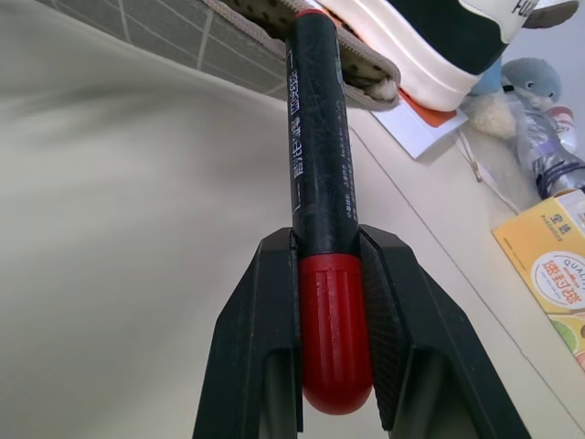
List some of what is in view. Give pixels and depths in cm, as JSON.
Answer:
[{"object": "red marker", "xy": [320, 183], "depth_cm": 9.4}]

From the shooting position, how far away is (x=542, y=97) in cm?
44.8

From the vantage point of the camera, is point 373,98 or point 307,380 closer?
point 307,380

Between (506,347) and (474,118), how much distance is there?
0.823 feet

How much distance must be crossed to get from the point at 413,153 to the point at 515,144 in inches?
6.91

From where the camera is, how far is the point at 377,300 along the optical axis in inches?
2.84

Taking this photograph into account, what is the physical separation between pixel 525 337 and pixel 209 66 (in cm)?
28.6

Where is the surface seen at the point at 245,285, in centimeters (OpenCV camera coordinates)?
(-0.8, 1.3, 7.2)

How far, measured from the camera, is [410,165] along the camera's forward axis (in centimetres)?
31.1

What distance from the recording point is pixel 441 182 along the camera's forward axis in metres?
0.32

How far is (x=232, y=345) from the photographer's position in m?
0.06

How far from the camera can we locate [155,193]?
18.3cm

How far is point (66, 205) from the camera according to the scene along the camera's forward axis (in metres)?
0.16

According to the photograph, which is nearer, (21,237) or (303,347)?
(303,347)

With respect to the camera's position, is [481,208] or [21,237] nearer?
[21,237]

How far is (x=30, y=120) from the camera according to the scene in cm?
17.0

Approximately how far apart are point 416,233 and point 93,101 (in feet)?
0.74

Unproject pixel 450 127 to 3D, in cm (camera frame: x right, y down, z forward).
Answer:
(14.7, -8.3, 32.4)
